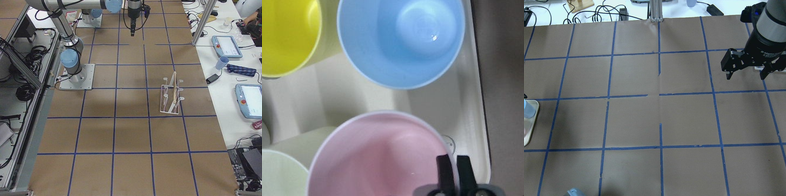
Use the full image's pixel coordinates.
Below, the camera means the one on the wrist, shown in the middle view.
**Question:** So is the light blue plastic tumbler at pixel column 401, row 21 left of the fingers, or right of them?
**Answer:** Looks like left.

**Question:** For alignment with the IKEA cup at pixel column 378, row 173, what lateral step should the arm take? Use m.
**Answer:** I'd say 0.053 meters left.

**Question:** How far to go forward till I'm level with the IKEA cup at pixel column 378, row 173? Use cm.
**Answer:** It's 4.4 centimeters.

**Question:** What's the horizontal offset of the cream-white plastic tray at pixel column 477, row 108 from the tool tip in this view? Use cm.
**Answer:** Close to 2.6 centimeters right.

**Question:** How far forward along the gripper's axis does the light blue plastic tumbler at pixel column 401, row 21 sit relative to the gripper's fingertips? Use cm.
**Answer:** Around 8.6 centimeters to go.

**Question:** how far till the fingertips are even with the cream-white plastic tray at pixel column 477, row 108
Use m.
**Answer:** Still 0.081 meters.

